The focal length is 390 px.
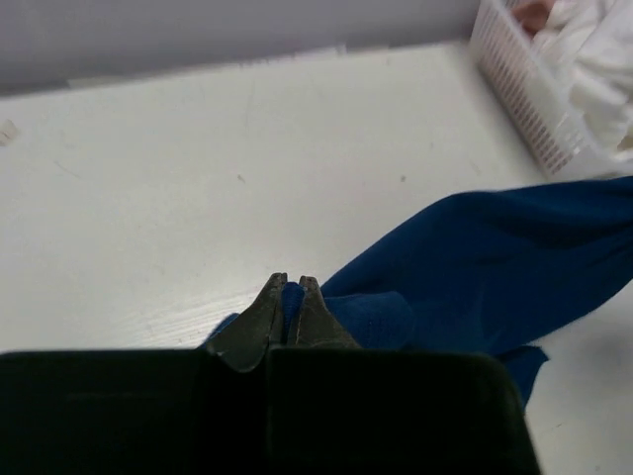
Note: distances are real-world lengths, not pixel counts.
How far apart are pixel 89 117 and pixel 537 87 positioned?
0.555m

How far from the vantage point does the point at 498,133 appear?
0.547m

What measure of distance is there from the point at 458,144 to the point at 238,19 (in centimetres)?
33.1

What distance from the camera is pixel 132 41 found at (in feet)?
1.539

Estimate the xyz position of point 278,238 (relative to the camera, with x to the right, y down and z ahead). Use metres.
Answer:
(-0.034, -0.003, 0.430)

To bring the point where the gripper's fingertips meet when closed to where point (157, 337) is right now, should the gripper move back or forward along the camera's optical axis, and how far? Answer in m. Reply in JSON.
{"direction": "forward", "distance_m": 0.221}

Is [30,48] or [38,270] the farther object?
[30,48]

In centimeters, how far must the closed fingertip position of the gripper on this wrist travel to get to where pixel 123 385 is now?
11.7

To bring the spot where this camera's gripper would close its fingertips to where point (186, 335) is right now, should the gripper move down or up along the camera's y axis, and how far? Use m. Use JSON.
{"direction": "down", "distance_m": 0.075}

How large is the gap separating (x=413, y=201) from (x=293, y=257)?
0.170 metres

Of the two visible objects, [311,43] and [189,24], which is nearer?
[189,24]

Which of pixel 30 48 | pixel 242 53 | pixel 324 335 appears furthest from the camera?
pixel 242 53

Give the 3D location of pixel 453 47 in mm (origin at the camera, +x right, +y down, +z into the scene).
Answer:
(225, -300, 598)

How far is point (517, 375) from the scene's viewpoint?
15.92 inches

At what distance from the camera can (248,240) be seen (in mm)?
423

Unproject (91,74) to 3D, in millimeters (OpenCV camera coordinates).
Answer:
(-270, -206, 476)

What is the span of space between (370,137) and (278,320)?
445mm

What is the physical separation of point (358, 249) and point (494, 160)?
245mm

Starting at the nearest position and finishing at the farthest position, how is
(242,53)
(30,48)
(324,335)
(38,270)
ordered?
(324,335) < (38,270) < (30,48) < (242,53)

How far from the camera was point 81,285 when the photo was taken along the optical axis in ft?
1.236

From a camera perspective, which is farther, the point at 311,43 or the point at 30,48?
the point at 311,43

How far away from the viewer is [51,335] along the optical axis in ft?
1.168

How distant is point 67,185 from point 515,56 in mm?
579

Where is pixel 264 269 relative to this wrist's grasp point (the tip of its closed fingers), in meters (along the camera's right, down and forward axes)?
(-0.042, 0.013, 0.265)

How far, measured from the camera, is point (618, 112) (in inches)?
18.47

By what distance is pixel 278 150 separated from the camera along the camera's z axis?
0.474m

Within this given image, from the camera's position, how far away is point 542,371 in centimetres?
42.4
